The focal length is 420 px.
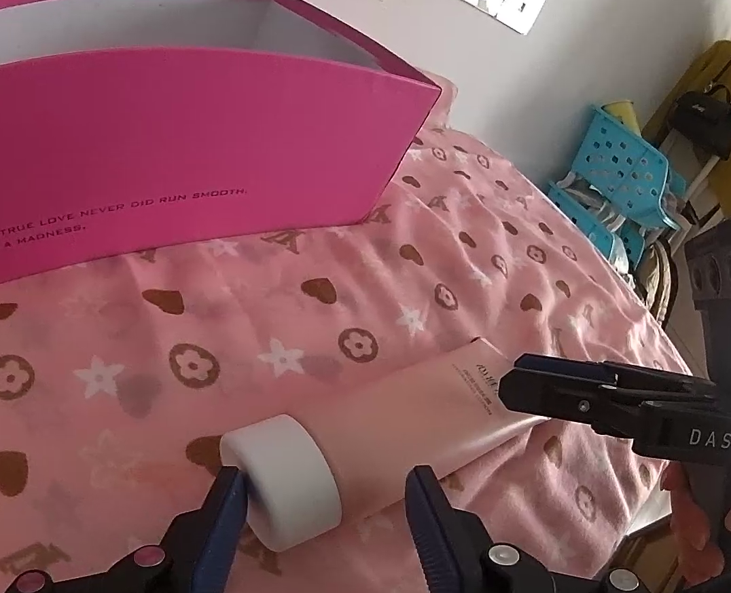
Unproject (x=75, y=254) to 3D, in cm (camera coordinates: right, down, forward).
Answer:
(-13.5, -2.6, 16.3)

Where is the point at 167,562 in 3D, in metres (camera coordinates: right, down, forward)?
(-0.039, 0.051, 0.063)

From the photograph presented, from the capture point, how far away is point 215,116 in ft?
0.52

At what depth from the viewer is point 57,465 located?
10.5cm

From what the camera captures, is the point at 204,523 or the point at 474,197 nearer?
the point at 204,523

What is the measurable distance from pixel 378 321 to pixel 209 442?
10.8 centimetres

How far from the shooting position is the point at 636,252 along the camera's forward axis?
0.98 meters

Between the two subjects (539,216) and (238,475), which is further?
(539,216)

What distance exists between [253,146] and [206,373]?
10.5 cm

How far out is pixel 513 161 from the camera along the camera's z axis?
0.78 meters

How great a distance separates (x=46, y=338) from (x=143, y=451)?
0.07 meters

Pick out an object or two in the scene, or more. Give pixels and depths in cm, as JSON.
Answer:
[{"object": "open magenta box", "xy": [136, 178], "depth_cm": 15.7}, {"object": "pink cloth", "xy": [68, 408], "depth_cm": 12.1}]

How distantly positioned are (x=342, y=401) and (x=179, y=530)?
0.08m

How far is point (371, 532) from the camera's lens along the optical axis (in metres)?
0.13

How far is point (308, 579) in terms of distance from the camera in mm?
113

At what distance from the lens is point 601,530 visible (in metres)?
0.17

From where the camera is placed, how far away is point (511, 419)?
0.585ft

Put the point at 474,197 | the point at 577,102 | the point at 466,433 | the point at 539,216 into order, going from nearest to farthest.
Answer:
the point at 466,433 < the point at 474,197 < the point at 539,216 < the point at 577,102
